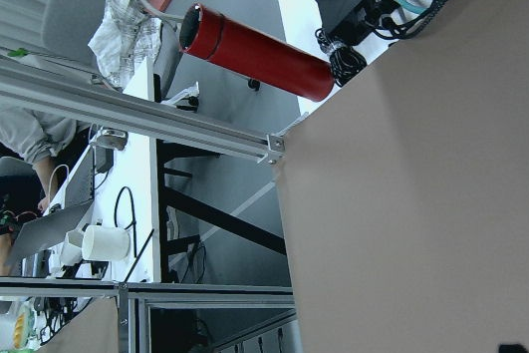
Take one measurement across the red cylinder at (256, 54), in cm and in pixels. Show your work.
Real size ≈ 6.2 cm
Edges: (247, 76), (266, 34)
Size in pixels = √((266 − 247)² + (76 − 34)²) = 46 px
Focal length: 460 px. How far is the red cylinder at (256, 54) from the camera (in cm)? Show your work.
Depth = focal length × real size / size in pixels = 460 × 6.2 / 46 = 62.0 cm
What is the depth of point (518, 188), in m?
0.418
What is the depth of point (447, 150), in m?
0.484
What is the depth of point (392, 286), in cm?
51.9
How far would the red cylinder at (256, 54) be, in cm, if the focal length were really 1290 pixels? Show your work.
Depth = focal length × real size / size in pixels = 1290 × 6.2 / 46 = 173.9 cm
